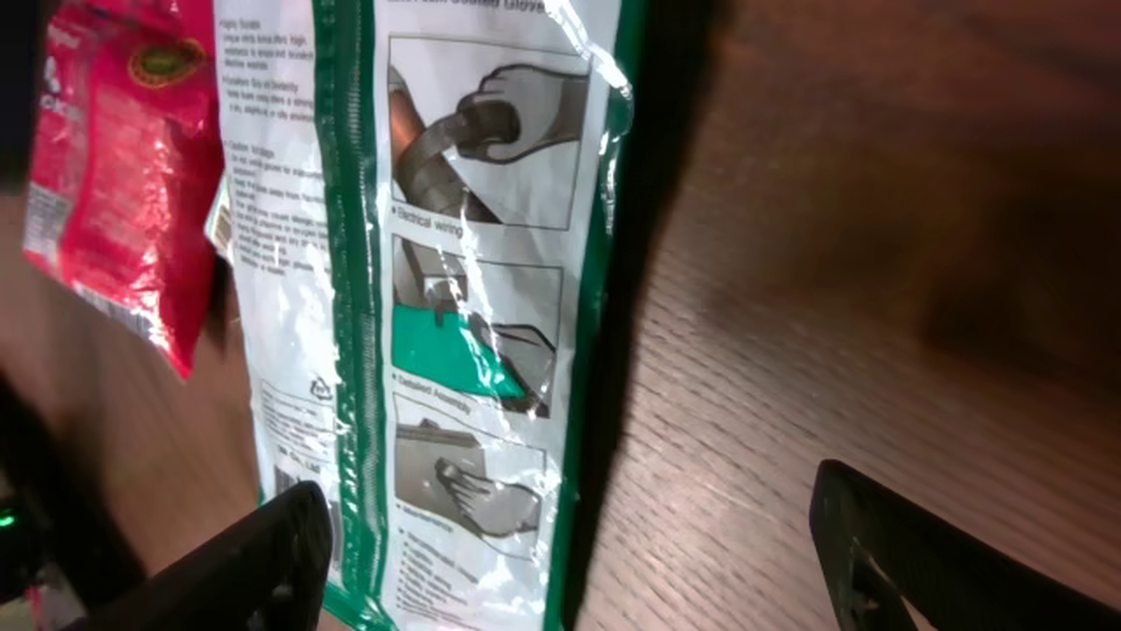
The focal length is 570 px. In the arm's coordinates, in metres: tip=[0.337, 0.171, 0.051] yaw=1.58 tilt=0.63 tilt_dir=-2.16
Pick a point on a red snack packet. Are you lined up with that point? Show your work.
Red snack packet: pixel (126, 163)
Going straight down, the gripper lands at: (682, 428)
Offset right in the image ≈ -0.222 m
Offset up in the image ≈ 0.082 m
Image right, in the arm's axes = (cos(yaw), sin(yaw)) = (cos(1.58), sin(1.58)) = (-0.009, 1.000)
Image up, in the arm's axes = (-sin(yaw), cos(yaw)) = (-1.000, -0.009)
Move = offset right * image right + offset up * image up = -0.222 * (-0.009, 1.000) + 0.082 * (-1.000, -0.009) = (-0.080, -0.223) m
Goal = tip + move = (0.337, 0.171) + (-0.080, -0.223) = (0.257, -0.052) m
Distance to move = sqrt((-0.080)^2 + (-0.223)^2) = 0.237 m
Lined up (within 0.02 m)? 0.237 >= 0.02, so no
